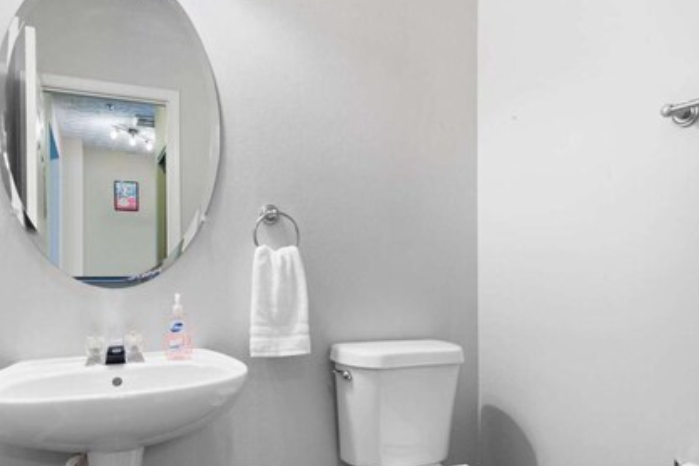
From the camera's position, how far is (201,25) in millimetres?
1469

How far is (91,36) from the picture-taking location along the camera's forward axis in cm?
131

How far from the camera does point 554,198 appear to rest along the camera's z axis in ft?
5.54

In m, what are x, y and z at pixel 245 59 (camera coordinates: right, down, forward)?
(-0.35, -0.56, 1.53)

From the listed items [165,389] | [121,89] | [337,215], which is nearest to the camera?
[165,389]

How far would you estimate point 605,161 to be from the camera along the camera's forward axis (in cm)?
155

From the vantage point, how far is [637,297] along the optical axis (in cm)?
143

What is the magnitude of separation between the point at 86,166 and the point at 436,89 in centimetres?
131

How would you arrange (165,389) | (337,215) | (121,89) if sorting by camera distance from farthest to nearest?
(337,215), (121,89), (165,389)

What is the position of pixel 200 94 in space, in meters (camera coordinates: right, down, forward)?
(-0.48, -0.43, 1.45)

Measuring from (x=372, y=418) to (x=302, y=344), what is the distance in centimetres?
32

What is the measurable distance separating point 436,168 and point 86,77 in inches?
49.7

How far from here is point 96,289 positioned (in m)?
1.25

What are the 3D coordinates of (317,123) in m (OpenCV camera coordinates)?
(-0.12, -0.38, 1.65)

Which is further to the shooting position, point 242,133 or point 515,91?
point 515,91

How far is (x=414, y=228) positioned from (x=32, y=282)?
4.26 feet

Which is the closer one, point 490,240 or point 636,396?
point 636,396

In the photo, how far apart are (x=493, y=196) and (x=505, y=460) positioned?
984 millimetres

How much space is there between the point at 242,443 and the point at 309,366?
33 centimetres

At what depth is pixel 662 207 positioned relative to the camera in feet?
4.61

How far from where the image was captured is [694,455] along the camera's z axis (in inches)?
50.5

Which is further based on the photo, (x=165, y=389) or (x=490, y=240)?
(x=490, y=240)

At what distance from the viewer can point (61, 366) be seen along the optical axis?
1121 millimetres
